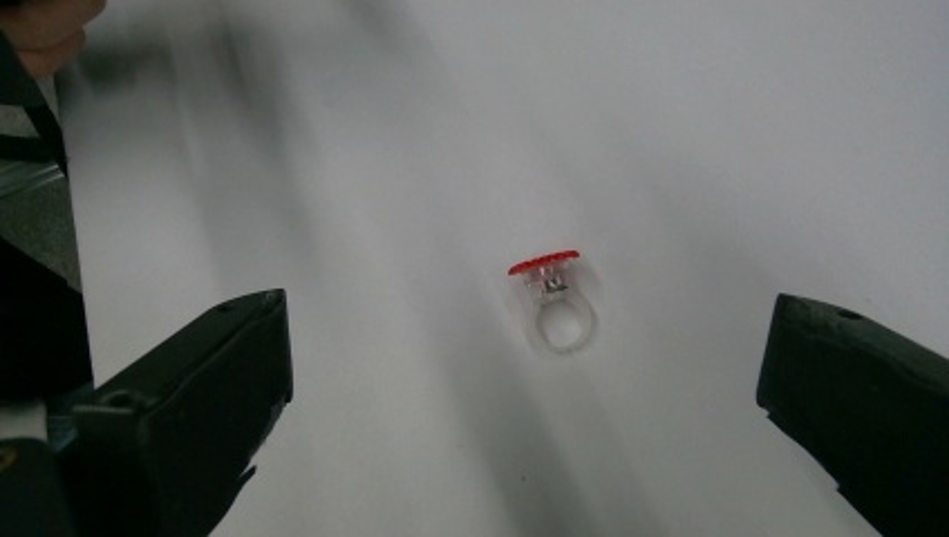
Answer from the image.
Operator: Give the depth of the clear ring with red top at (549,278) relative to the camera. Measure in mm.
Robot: 174 millimetres
